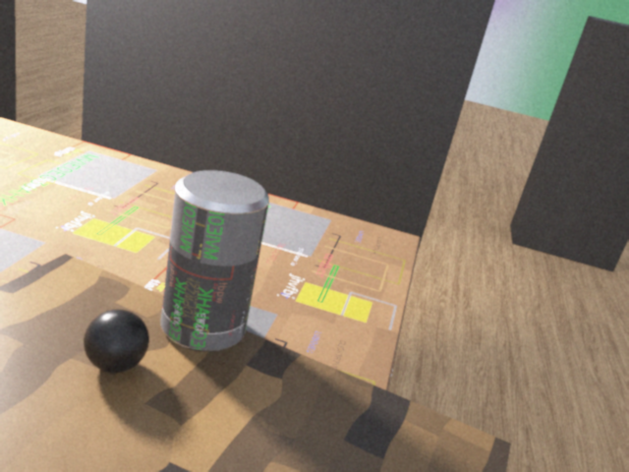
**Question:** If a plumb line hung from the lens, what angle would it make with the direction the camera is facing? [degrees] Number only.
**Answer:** 64

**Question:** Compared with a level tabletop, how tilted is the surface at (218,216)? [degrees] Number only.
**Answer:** 89

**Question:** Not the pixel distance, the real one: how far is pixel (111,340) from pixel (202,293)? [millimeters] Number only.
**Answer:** 69

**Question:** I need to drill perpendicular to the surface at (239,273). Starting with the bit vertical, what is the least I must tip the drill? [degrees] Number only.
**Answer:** 90

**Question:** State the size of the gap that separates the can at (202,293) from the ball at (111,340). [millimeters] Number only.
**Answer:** 25

